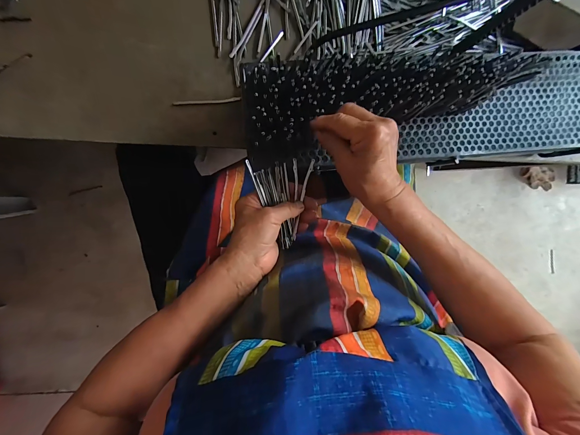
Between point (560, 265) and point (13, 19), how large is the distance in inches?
68.89

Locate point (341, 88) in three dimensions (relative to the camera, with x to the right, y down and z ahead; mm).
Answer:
(63, -158, 333)

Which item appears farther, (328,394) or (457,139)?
(457,139)

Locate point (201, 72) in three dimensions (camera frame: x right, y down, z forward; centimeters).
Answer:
(-13.9, -22.8, 42.9)

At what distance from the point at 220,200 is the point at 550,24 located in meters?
0.62

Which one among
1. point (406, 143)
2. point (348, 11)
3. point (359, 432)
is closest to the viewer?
point (359, 432)

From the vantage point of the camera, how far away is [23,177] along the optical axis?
842 millimetres

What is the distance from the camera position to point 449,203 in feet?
3.48

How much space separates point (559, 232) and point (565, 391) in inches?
49.48

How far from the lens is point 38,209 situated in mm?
876

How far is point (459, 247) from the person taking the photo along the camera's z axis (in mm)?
299

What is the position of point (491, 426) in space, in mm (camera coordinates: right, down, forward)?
(121, 125, 163)

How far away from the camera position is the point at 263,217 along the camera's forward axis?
310 millimetres

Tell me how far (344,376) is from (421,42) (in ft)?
1.70

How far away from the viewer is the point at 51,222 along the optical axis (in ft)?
2.90

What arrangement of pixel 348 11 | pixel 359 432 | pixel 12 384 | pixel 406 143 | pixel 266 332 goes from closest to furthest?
pixel 359 432, pixel 266 332, pixel 406 143, pixel 348 11, pixel 12 384

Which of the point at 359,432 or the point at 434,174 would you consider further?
the point at 434,174

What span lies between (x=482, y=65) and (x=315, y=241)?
0.31 metres

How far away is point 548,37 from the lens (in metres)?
0.46

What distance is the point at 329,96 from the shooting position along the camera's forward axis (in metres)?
0.33

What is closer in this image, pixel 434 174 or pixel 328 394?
pixel 328 394

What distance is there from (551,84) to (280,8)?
437 mm

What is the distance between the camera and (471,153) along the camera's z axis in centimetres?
40.4
